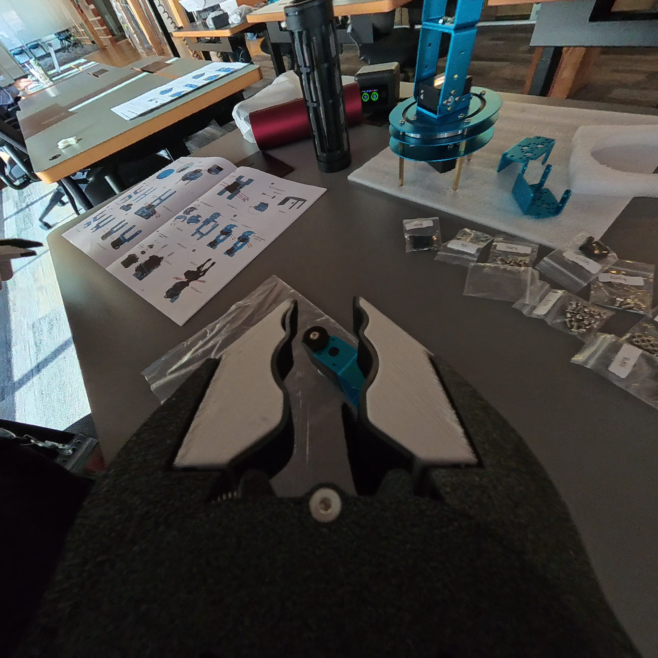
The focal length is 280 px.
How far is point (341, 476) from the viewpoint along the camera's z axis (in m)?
0.200

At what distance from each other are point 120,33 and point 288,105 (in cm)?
753.8

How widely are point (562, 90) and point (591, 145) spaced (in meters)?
2.360

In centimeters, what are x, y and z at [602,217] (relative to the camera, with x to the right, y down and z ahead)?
(27.7, -11.3, 27.9)

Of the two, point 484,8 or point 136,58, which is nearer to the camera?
point 484,8

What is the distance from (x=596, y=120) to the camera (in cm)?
37.1

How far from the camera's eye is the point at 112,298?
375mm

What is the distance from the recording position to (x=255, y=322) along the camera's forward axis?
299 mm

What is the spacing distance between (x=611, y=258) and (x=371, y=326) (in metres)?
0.282

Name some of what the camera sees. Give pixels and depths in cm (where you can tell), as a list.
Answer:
- loose blue bracket [525, 194]: 29.4 cm
- blue robot-arm assembly [441, 107]: 29.5 cm
- black cylinder [324, 88]: 36.0 cm
- white foam sheet [378, 174]: 40.5 cm
- clear plastic bag [214, 338]

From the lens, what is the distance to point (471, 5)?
24.0 cm

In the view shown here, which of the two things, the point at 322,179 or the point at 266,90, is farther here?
the point at 266,90

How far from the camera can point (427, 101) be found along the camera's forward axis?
31.2 cm

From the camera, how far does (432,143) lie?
304mm

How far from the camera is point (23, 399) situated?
1340 mm

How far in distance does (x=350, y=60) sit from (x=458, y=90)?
11.991 feet

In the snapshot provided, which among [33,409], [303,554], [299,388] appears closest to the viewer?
[303,554]

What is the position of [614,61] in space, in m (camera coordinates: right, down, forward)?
(2.064, -1.938, 1.997)
